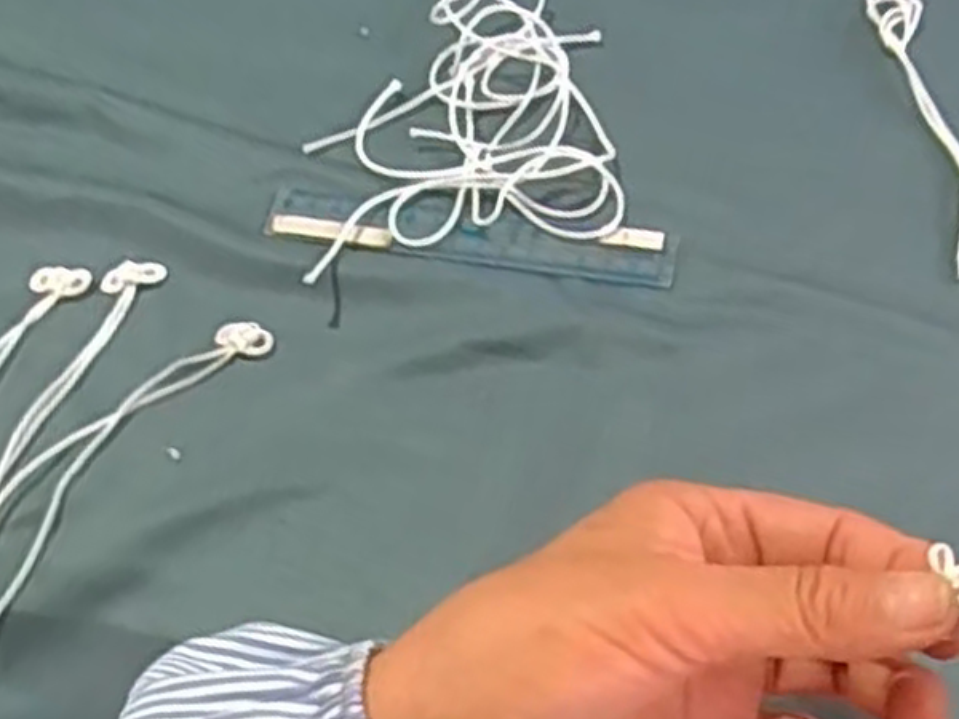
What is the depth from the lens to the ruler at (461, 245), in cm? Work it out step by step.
Edge pixels: (270, 211), (673, 264)
Real size across the line of sight ≈ 15.6 cm
Size in pixels = √((673 - 270)² + (264 - 211)²) = 406 px
Focal length ≈ 1140 px
Depth = focal length · real size / size in pixels = 1140 · 15.6 / 406 = 43.8 cm
